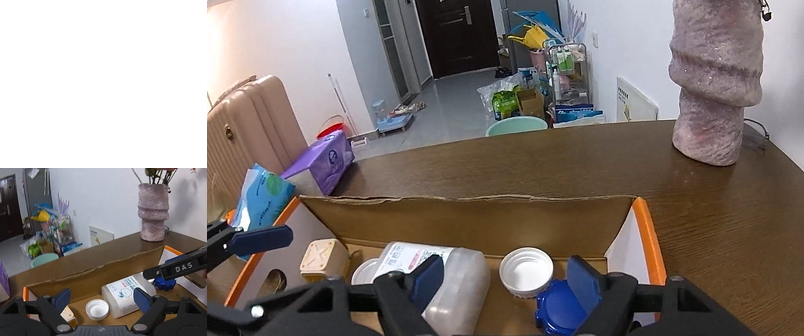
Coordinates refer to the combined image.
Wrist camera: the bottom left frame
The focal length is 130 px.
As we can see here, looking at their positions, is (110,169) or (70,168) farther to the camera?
(70,168)

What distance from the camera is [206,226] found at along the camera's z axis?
1.566 feet

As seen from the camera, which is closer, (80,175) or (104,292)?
(104,292)

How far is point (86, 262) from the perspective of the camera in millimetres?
407

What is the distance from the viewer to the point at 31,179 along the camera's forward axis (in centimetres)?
209.4

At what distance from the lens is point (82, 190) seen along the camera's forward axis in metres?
1.383

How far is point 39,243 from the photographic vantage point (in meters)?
2.208

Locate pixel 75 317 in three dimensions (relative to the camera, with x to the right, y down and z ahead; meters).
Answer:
(-0.051, 0.121, 0.218)

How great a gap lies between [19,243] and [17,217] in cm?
115.8

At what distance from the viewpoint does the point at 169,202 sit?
0.612 meters

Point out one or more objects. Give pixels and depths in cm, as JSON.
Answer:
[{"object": "plastic bottle", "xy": [126, 295], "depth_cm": 21.0}, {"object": "cardboard box", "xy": [96, 270], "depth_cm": 24.5}]

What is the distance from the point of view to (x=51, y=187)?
233.1 cm

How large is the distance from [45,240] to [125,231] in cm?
168.5

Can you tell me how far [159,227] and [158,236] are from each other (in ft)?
0.125

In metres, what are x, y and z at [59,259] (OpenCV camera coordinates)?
(-0.152, 0.024, 0.440)

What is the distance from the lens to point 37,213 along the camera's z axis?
230.9 cm

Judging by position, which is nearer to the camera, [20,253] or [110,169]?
[110,169]

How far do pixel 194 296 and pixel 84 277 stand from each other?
0.243 meters
